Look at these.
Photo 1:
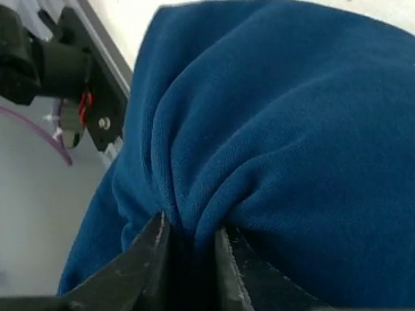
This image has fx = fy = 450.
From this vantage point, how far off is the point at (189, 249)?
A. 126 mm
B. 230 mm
A. 126 mm
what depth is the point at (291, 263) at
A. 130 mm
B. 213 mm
A. 130 mm
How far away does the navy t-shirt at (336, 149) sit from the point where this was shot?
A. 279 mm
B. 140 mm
B. 140 mm
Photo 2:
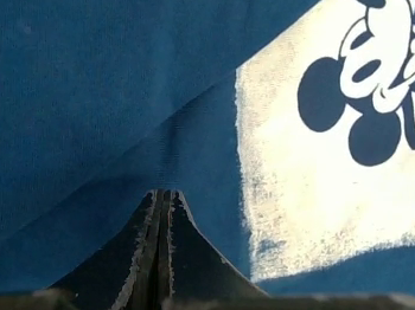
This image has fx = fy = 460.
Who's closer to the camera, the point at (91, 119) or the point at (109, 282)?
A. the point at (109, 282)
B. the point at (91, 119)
A. the point at (109, 282)
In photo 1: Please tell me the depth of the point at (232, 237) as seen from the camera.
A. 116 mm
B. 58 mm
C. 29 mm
A. 116 mm
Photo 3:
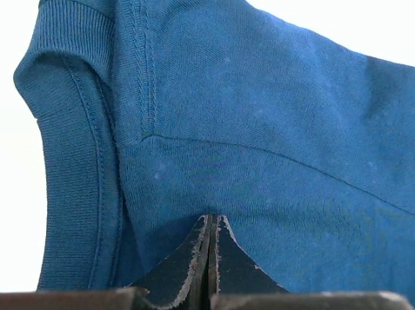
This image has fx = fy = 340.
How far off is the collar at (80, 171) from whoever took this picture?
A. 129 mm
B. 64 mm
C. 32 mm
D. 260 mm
A. 129 mm
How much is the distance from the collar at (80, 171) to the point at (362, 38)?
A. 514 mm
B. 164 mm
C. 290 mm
B. 164 mm
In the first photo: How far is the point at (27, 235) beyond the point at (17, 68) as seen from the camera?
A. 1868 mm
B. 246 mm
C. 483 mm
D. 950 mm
B. 246 mm
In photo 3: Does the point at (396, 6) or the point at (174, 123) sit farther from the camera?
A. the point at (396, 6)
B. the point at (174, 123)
A. the point at (396, 6)
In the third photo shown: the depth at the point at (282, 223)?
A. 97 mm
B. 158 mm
B. 158 mm
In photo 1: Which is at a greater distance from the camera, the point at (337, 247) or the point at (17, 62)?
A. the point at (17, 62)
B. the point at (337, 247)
A. the point at (17, 62)
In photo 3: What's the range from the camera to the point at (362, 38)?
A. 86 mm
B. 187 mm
B. 187 mm
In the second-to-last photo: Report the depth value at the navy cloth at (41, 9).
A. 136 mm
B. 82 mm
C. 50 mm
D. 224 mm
A. 136 mm
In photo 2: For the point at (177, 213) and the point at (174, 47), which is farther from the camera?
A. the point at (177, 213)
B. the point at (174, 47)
B. the point at (174, 47)
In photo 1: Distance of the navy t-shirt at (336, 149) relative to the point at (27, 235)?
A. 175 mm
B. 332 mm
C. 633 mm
C. 633 mm
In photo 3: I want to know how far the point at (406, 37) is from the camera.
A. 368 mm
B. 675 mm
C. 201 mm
C. 201 mm
